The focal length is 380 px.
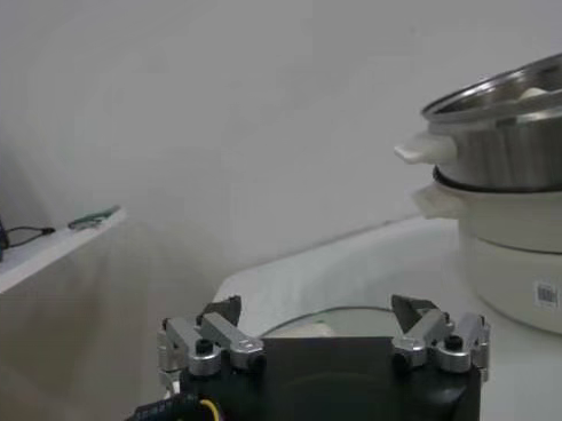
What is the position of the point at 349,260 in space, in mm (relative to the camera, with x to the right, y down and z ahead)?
(118, 85, 638)

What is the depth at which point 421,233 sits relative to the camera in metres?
0.631

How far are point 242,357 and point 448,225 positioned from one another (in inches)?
21.68

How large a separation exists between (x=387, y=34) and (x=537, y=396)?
57.8 centimetres

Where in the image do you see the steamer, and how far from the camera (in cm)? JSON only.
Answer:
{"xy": [552, 137], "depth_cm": 25.9}

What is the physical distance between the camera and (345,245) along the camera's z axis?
0.704 meters

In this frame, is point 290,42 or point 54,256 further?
point 290,42

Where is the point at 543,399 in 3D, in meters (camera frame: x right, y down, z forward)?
(0.202, 0.146, 0.277)

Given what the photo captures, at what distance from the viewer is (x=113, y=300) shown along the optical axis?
2.793 ft

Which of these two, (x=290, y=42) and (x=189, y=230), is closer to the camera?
(x=290, y=42)

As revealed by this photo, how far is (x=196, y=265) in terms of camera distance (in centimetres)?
80.3

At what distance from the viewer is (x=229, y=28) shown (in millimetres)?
674

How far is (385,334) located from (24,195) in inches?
30.84

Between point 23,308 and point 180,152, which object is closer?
point 180,152

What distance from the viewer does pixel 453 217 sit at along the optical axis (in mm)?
368

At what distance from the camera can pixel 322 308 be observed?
52.3cm

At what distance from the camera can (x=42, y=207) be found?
0.812m

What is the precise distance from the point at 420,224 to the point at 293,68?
36.3 centimetres
